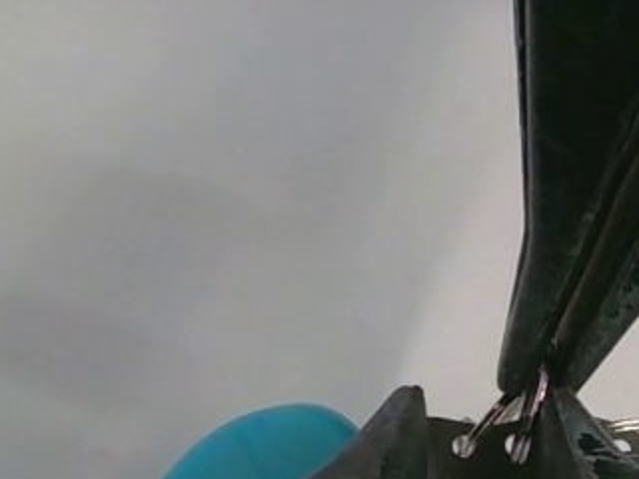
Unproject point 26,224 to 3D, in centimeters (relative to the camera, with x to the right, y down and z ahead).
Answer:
(-9.4, -0.4, 31.0)

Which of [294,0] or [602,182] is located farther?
[294,0]

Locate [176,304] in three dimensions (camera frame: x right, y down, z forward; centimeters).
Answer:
(-4.3, 2.1, 28.3)

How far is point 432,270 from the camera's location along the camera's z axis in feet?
0.916

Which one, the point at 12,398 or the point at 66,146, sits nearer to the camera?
the point at 12,398

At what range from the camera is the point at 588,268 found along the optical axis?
0.122m

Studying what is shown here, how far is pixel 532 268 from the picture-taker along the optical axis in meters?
0.125

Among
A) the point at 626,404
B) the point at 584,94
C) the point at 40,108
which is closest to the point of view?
the point at 584,94

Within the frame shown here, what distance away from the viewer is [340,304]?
275 mm

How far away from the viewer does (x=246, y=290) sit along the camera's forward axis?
0.930 ft

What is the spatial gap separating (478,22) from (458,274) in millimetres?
125

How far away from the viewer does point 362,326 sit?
0.884 feet

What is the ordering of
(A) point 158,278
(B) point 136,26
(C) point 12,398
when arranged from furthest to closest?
(B) point 136,26, (A) point 158,278, (C) point 12,398

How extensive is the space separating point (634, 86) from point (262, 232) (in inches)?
8.19

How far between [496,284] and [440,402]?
4.6 cm

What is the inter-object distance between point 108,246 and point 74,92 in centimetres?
7.6

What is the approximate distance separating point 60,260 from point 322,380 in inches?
3.85

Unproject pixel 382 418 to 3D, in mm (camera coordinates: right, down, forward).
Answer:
(9, 26, 126)

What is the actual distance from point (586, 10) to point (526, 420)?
0.262ft

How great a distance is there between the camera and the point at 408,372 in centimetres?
25.7

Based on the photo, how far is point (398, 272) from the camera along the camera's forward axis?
0.280m

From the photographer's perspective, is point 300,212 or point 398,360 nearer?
point 398,360

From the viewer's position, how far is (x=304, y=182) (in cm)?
30.9
